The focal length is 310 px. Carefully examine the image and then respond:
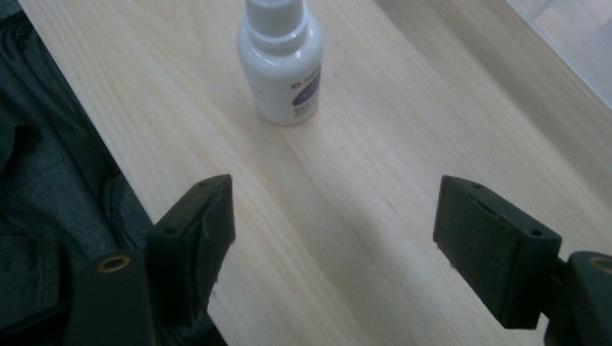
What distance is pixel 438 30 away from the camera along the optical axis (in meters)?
0.16

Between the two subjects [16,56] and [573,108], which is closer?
[573,108]

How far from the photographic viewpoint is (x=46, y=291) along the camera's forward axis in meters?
0.20

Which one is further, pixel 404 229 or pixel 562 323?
pixel 404 229

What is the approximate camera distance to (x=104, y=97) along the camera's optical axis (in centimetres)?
15.3

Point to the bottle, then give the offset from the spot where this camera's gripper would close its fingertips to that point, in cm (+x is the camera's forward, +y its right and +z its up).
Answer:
(280, 65), offset (-0.9, -1.7, 4.2)

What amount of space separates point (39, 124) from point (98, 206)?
3.23 inches

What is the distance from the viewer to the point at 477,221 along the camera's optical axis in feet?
0.26

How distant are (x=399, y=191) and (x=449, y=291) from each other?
5.0 centimetres

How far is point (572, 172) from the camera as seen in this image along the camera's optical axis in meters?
0.15

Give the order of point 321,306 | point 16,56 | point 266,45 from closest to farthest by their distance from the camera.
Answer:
point 266,45
point 321,306
point 16,56

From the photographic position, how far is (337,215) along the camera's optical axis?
0.473 feet

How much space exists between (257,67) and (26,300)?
0.21 metres

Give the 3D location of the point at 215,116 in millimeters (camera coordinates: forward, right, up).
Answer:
(152, -43, 28)

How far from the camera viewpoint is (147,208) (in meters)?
0.14

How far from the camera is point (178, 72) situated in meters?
0.16

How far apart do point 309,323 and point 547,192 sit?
12.6 centimetres

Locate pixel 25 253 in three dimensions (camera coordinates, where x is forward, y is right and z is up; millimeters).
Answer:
(200, -180, -52)
